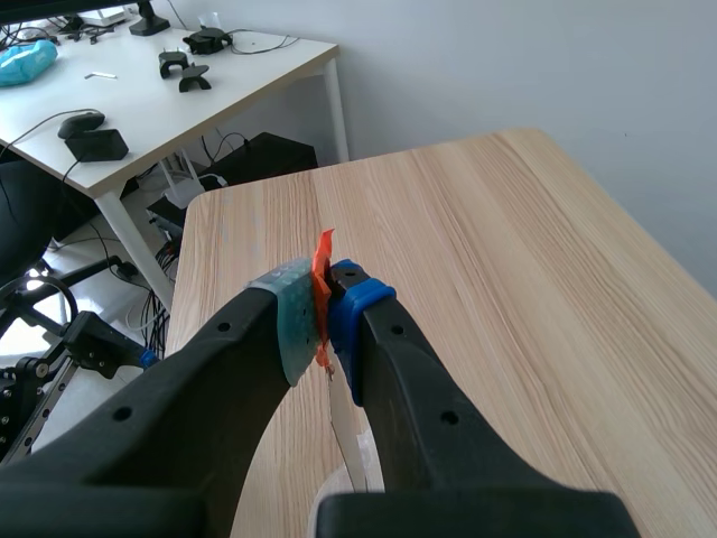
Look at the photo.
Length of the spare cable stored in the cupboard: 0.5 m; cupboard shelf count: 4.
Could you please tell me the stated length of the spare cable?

It is 0.5 m.

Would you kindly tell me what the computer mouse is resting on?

The computer mouse is on the white desk.

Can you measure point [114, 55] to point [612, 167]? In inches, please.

~52.8 in

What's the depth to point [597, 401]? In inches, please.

About 15.9 in.

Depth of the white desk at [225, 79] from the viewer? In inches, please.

It's about 40.1 in away.

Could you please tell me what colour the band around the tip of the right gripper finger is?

The band on the right finger is blue.

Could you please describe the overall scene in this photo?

Two dark gripper fingers, one with a teal covering and one with a blue band at the tip, are closed around a small orange item above a light wood-grain tabletop. Behind it to the left is a white desk with a mouse and several small black objects, with cables and dark equipment below. A plain pale wall fills the background.

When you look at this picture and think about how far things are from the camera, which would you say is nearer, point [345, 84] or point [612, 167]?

Pretty sure it's point [612, 167].

